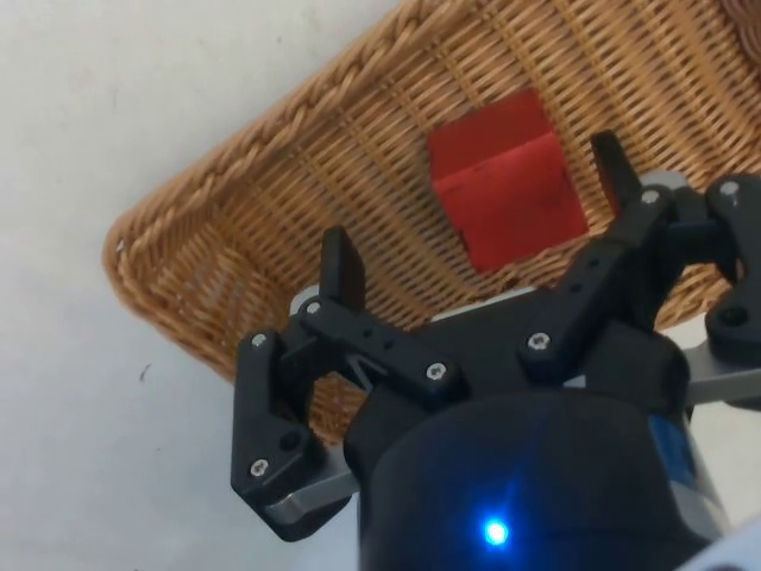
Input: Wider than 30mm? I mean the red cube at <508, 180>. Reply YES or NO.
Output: YES.
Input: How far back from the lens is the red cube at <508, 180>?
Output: About 281mm.
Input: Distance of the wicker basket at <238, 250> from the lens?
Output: About 362mm.
